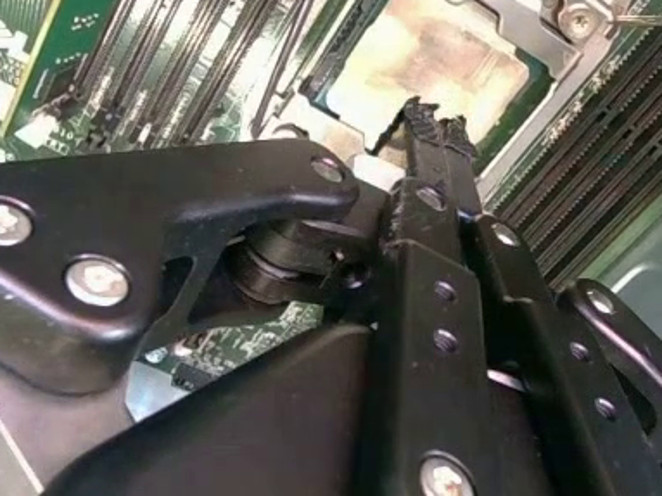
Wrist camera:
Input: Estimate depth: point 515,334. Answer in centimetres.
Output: 9.9cm, roughly.
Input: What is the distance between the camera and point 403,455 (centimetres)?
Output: Estimated at 6.4cm.
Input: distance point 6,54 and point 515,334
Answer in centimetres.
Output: They're about 15.4cm apart.
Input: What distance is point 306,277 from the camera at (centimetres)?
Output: 11.4cm, roughly.
